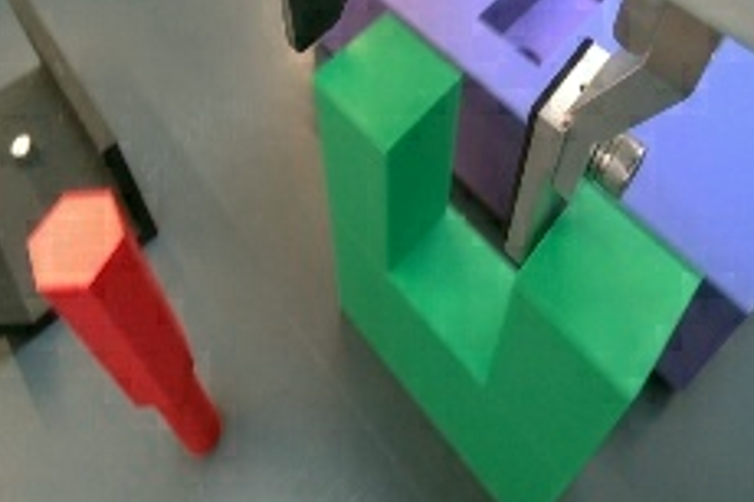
How long is the red peg seen at [119, 313], as best you can tell (m)? Tell me briefly.

It's about 0.07 m long.

Need depth of the red peg seen at [119, 313] from the camera. (in m) Tell me briefly.

Around 0.13 m.

